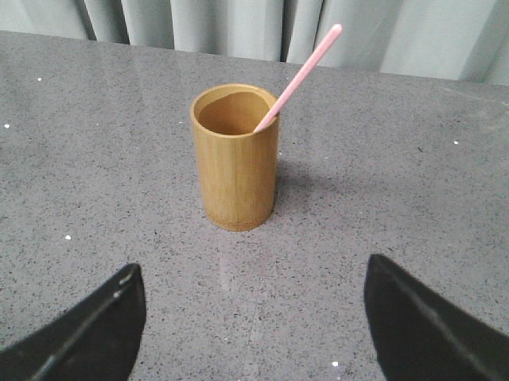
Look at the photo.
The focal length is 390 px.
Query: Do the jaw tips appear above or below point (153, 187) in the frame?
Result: Below.
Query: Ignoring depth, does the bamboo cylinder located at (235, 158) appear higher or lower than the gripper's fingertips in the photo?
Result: Higher.
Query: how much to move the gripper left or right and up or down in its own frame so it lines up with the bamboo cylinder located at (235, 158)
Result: Left 1.8 cm and down 2.8 cm.
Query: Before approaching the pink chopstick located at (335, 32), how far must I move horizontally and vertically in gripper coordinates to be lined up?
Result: Right 5.3 cm and up 7.2 cm.
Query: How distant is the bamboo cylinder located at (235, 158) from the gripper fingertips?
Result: About 22.3 cm.
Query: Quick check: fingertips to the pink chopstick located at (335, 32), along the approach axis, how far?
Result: About 19.6 cm.
